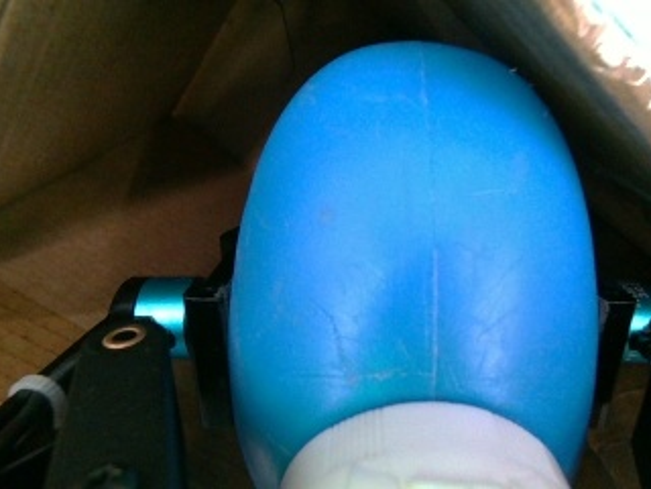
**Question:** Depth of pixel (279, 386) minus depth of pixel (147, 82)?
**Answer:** -7.8 cm.

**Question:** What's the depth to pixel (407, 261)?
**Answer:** 6.5 cm.

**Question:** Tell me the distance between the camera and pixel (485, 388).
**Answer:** 6.2 cm.

